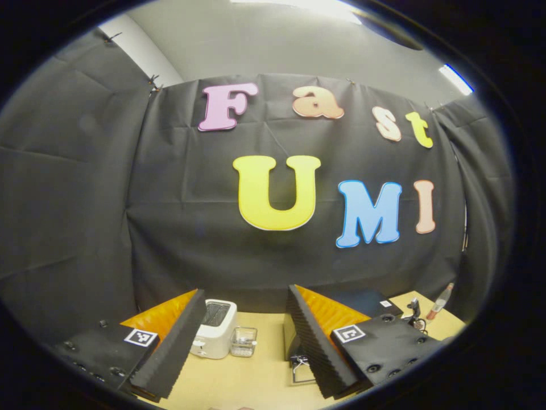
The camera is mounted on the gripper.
camera-nearest of the point at (357, 125) and the point at (119, 195) = point at (119, 195)
the point at (376, 178) camera distance (cm) = 75.6
distance camera to the point at (240, 101) (cm) = 76.8
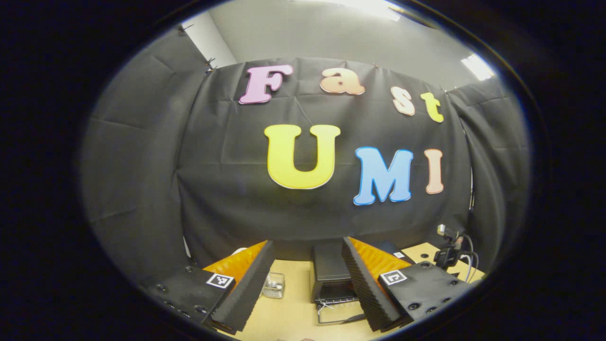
the point at (231, 100) camera distance (cm) = 71.5
distance camera to the point at (207, 182) (cm) = 67.1
